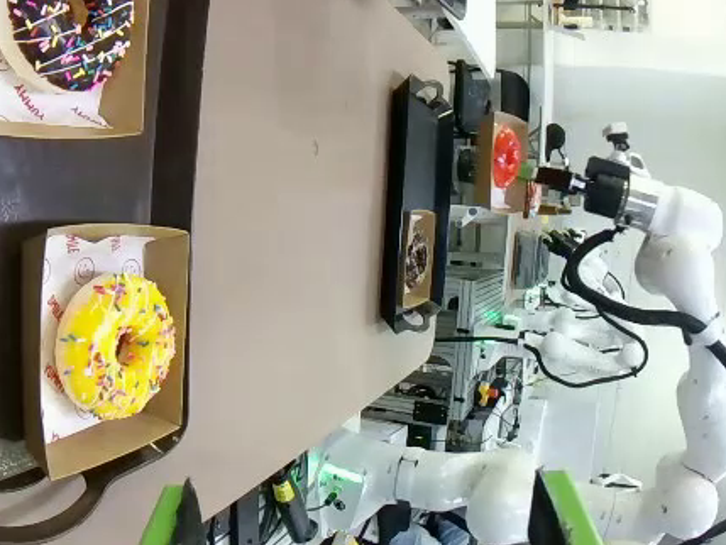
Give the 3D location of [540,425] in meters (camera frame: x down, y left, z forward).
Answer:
(0.759, -0.888, 2.904)

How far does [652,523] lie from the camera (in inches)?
32.90

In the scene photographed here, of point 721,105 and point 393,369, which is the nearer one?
point 393,369

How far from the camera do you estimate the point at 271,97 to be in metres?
0.566

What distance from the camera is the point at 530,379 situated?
3.100m

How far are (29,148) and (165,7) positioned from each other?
16.0 centimetres

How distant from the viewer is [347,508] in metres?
1.098

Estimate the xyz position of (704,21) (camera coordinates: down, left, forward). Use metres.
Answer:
(-2.074, -2.789, 4.180)

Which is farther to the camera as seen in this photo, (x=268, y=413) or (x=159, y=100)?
(x=268, y=413)

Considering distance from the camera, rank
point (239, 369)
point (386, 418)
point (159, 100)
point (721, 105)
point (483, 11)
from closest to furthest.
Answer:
point (159, 100)
point (239, 369)
point (483, 11)
point (386, 418)
point (721, 105)

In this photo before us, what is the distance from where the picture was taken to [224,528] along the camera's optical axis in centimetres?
80.1

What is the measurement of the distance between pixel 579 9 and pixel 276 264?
4.977 m

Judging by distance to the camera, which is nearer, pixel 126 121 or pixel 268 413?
pixel 126 121

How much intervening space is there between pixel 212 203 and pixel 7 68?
234 mm

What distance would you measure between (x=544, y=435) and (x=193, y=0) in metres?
2.849

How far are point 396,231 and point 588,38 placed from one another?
4.021m

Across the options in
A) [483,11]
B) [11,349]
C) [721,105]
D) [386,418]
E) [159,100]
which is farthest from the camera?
[721,105]

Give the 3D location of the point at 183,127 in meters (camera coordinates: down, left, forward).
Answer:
(-0.105, 0.129, 0.421)

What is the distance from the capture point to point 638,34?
4.040 meters

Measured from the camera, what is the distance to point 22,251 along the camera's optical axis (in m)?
0.317

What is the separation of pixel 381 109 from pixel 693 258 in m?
0.502

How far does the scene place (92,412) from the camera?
345mm

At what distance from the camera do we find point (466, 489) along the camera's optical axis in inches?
40.93
